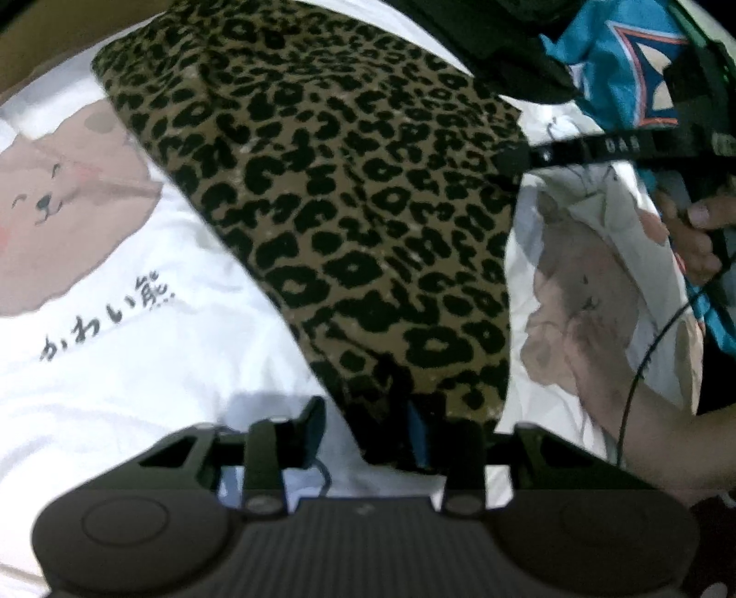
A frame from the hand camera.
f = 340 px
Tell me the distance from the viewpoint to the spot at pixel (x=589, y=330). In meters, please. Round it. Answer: around 0.24 m
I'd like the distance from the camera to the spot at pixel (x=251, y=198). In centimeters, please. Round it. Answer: around 17 cm
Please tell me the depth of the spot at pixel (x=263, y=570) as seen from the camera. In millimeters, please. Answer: around 38 mm
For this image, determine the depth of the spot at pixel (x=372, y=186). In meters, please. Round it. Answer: around 0.20 m
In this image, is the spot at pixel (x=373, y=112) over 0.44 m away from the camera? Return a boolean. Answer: false
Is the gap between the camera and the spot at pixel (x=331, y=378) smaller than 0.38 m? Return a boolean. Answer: true
